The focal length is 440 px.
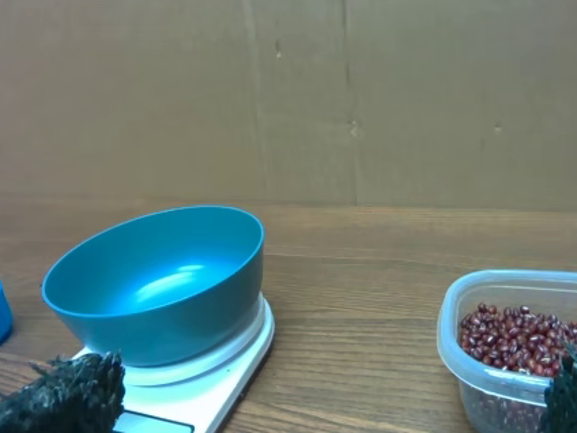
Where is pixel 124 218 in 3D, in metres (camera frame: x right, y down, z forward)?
(-0.257, 0.003, 0.738)

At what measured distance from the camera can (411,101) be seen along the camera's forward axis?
0.567 meters

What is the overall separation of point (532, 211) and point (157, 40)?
0.593 m

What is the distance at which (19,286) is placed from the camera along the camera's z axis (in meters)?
0.569

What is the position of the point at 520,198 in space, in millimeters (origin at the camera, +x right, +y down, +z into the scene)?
(312, -25, 560)

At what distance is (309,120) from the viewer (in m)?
0.635

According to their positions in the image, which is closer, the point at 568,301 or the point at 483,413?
the point at 483,413

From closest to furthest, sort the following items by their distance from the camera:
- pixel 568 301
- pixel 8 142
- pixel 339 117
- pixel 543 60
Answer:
pixel 568 301, pixel 543 60, pixel 339 117, pixel 8 142

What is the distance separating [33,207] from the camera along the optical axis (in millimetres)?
847

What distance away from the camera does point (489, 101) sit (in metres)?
0.529

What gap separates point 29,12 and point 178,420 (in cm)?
72.1

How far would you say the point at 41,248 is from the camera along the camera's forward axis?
0.671 metres

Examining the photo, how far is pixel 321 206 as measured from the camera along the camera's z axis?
67.7 centimetres

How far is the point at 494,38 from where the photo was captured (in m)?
0.499

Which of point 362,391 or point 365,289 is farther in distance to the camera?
point 365,289

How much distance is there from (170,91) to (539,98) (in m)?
0.528

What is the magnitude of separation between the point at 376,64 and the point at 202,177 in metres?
0.342

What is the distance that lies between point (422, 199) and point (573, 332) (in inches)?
13.50

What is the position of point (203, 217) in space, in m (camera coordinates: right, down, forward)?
(-0.079, 0.001, 0.435)

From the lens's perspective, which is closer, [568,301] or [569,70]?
[568,301]

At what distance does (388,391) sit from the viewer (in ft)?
1.072

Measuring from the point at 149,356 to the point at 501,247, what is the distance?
39.1 centimetres

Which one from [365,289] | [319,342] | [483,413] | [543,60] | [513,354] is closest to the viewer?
[483,413]
